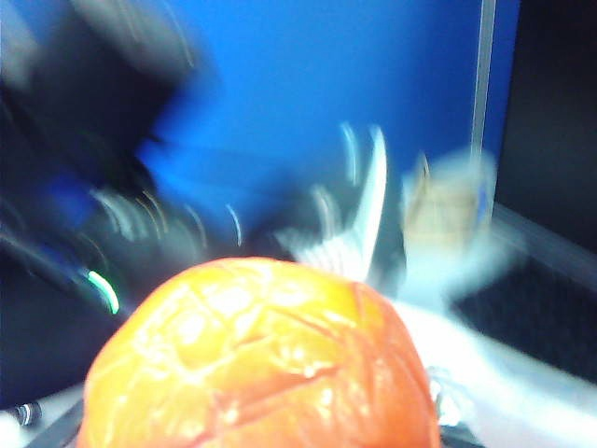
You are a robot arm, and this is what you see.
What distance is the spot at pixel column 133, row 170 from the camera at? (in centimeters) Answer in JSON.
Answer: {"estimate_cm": 17.5}
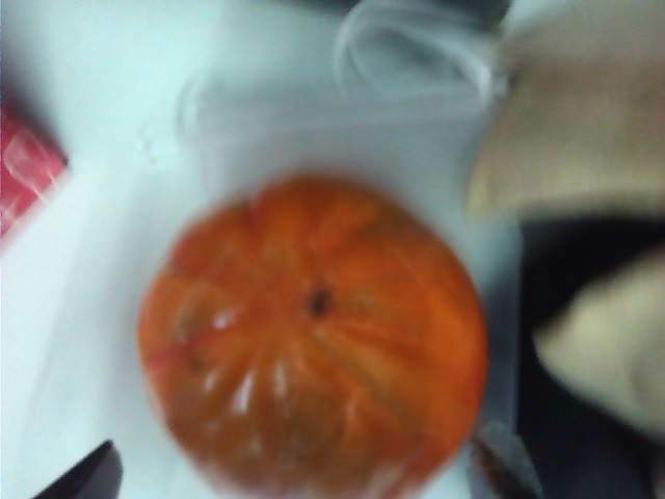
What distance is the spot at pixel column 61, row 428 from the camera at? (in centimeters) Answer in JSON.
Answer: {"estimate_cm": 17.0}
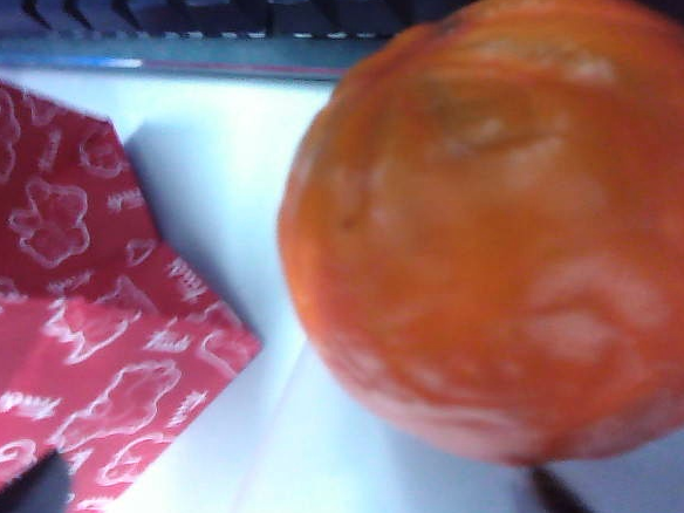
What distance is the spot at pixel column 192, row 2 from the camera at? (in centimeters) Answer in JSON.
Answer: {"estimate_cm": 15.4}
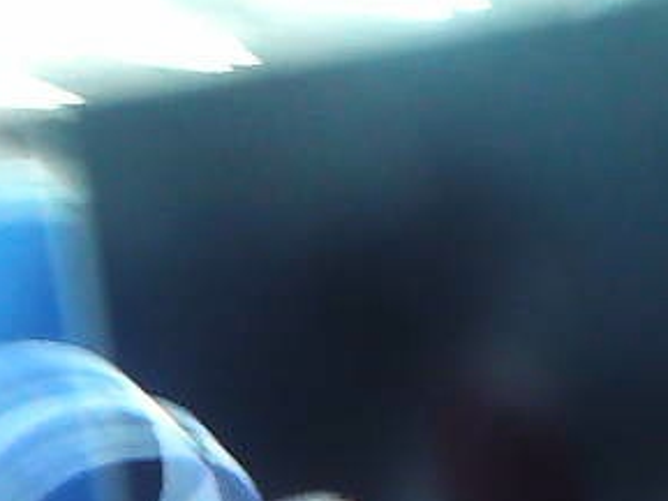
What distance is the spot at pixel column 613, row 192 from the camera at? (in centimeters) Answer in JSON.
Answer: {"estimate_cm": 52.1}
